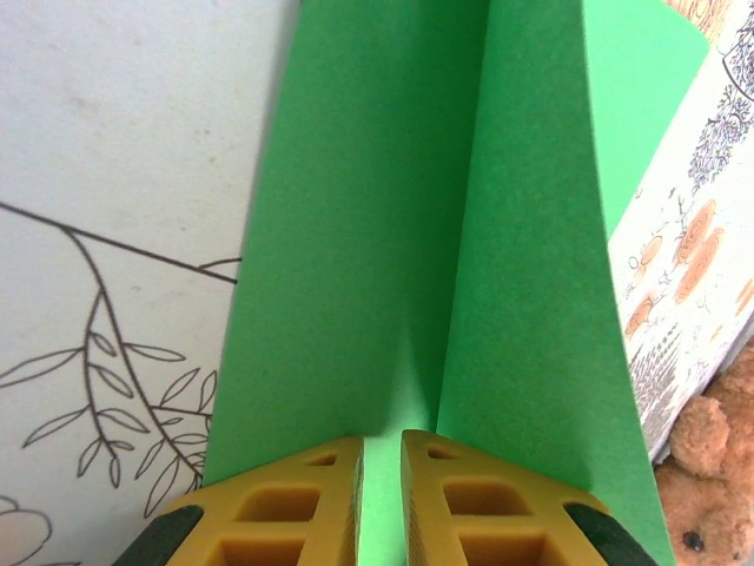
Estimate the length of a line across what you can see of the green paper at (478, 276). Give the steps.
Physical span ≈ 4.7 cm
Endpoints: (238, 288), (608, 270)
Apparent span = √((608 − 238)² + (288 − 270)²) = 370 px
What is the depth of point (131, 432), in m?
0.058
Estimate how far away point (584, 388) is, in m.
0.063
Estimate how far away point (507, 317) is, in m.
0.072
